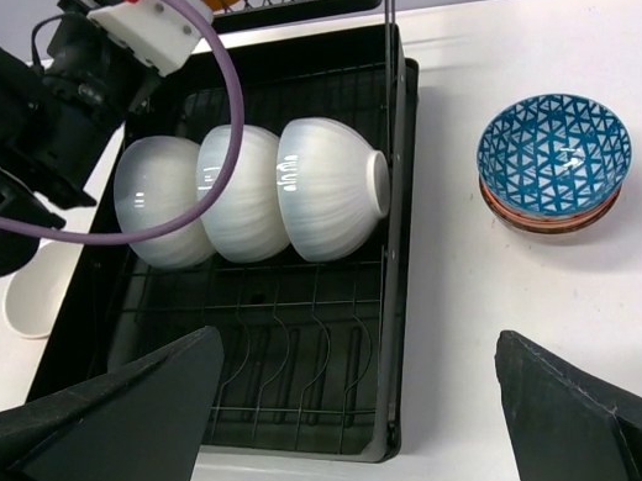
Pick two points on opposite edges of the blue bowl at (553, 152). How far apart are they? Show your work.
Actual size ≈ 11.7 cm
Edge pixels: (478, 156), (630, 156)
Size in pixels = 630 − 478 = 152 px
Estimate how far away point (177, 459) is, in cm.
11.7
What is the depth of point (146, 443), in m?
0.10
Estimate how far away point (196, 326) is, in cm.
47.0
